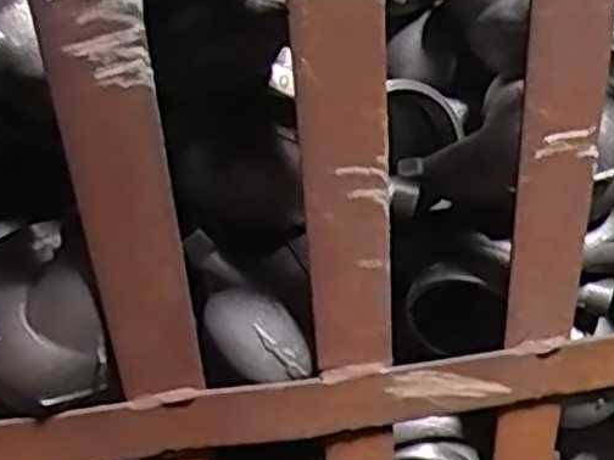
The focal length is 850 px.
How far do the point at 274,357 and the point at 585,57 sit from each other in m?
0.22

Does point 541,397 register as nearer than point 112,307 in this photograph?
No

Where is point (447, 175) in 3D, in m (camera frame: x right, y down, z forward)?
(0.082, -0.032, 0.492)

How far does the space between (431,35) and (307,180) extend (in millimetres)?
196

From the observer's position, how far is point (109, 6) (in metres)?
0.34

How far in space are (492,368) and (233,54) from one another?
22.4cm

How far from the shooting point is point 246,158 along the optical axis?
44.3 centimetres

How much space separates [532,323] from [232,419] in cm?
17.3

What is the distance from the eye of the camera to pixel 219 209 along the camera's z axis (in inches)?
18.11

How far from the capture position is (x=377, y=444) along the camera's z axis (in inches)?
19.36

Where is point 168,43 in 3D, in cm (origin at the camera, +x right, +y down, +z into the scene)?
(-6.0, -8.1, 37.6)

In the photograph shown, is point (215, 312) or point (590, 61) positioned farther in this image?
point (215, 312)

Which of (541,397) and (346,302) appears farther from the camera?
(541,397)

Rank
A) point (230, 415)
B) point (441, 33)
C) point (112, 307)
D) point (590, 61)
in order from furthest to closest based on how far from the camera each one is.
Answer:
point (441, 33) → point (230, 415) → point (112, 307) → point (590, 61)

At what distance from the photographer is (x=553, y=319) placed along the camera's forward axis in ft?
1.52

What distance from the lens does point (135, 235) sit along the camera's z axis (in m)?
0.40

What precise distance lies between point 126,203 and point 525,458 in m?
0.30

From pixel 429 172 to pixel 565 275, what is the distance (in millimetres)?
98

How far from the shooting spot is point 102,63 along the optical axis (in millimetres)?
353

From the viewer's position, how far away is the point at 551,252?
436mm

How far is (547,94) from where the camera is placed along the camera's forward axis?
381 mm

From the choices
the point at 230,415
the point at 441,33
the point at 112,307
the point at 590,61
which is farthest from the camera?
the point at 441,33

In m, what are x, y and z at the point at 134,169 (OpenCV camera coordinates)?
(-0.076, -0.027, 0.383)
